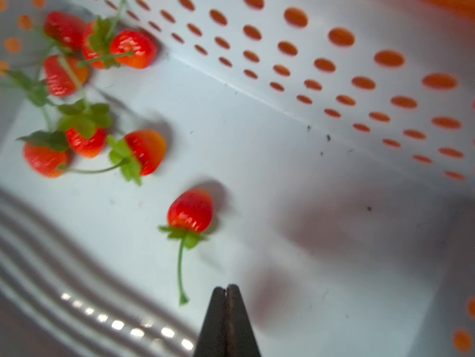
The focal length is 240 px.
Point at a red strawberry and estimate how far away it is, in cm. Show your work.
Pixel: (64, 26)
Edges: (58, 41), (74, 16)
Apparent size = sqrt((74 - 58)^2 + (41 - 16)^2) = 30 px
Physical size ≈ 1.8 cm
Depth = focal length * physical size / apparent size = 240 * 1.8 / 30 = 14.4 cm
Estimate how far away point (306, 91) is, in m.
0.110
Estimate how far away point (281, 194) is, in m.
0.138
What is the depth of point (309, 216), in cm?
13.5
